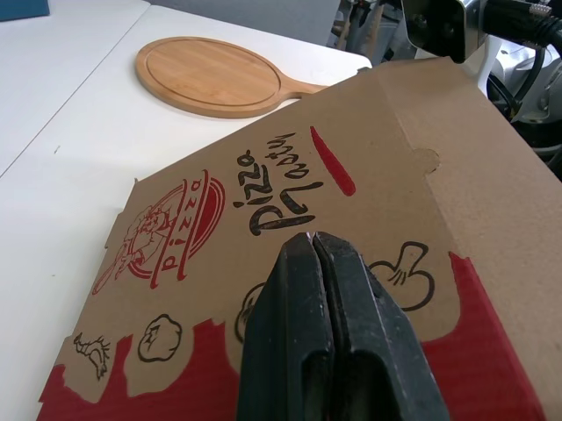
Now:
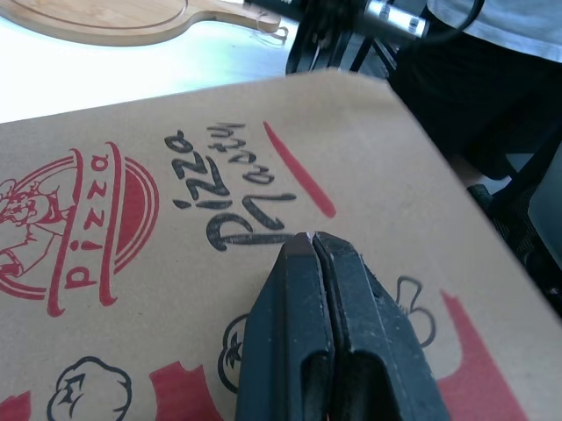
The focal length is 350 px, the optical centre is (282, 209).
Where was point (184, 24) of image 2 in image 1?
[276, 103]
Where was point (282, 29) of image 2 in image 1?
hidden
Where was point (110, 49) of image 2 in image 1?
[221, 121]
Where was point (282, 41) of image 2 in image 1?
hidden
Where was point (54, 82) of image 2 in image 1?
[182, 146]
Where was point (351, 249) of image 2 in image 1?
on the gripper
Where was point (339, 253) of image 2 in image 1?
on the gripper
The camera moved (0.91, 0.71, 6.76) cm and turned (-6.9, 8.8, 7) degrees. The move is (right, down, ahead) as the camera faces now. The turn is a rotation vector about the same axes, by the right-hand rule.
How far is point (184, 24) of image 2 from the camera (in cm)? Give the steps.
Match in image 1: (276, 103)
Lens distortion: small
With the camera's turn undone = (276, 103) rotated by (6.9, -8.8, -7) degrees = (204, 58)
Parallax in y = 58 − 24 = 34 px
Pixels from centre = 58 − 209 = -151 px
Depth = (focal length × move down − pixels from centre × move ahead) / parallax = (350 × 0.71 − (-151) × 6.76) / 34 = (248.5 − (-1020.76)) / 34 = 1269.26 / 34 = 37.3 cm
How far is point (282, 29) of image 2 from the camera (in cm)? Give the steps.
Match in image 1: hidden, so can't triangulate
Depth by eye ≈ 45.0 cm
